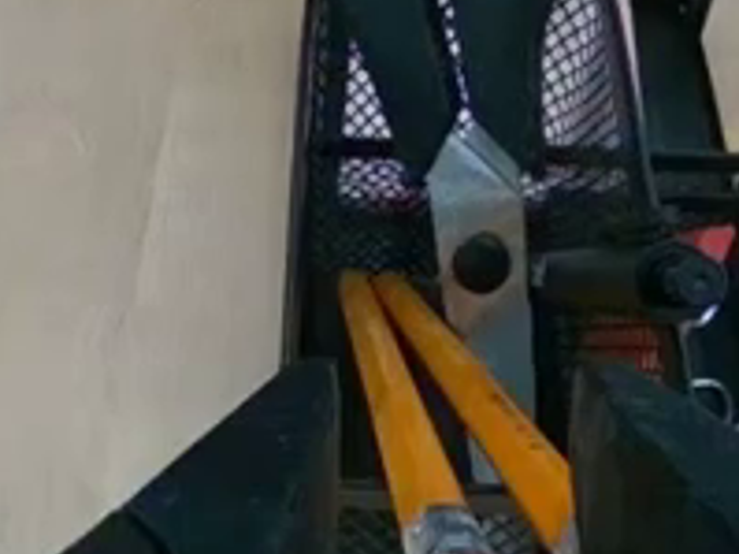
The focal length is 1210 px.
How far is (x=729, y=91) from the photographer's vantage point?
341 millimetres

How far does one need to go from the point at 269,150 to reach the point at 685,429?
0.780ft

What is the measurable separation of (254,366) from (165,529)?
20.4 cm

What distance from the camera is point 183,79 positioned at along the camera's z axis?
0.333m

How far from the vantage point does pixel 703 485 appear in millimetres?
79

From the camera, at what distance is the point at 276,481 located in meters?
0.080

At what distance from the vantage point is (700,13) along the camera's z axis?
344 millimetres

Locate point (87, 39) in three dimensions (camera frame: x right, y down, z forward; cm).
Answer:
(-8.2, -6.9, 34.1)

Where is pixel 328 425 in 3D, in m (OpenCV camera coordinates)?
(-0.003, 0.011, 0.093)

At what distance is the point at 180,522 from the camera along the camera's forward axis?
74 millimetres

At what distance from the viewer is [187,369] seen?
0.275m

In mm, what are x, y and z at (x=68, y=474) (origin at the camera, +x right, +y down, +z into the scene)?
(-64, 42, 257)

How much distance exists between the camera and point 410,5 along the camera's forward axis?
181 mm

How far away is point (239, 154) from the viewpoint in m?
0.316
